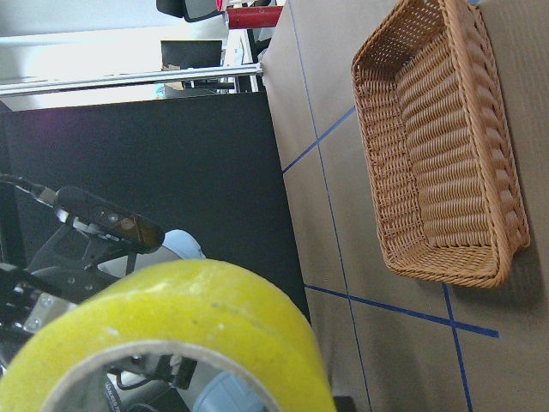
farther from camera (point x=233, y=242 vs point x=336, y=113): point x=233, y=242
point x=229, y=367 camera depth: 11.9 cm
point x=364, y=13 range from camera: 69.3 cm
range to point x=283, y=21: 111.9 cm
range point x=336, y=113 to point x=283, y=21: 41.2 cm
